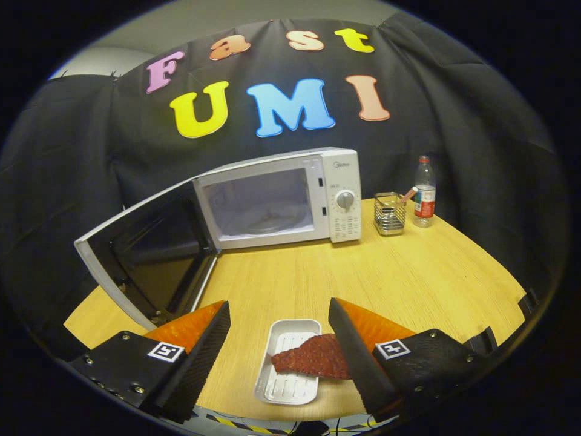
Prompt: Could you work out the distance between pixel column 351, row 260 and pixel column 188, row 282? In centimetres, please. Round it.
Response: About 34 centimetres apart.

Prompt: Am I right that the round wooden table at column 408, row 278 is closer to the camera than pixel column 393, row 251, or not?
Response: yes

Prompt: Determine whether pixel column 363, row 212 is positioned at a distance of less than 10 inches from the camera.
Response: no

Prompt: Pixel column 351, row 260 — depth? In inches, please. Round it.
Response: Around 16 inches.

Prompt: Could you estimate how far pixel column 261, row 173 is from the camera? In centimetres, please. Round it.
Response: 41 centimetres.

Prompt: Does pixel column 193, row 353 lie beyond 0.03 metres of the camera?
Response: yes

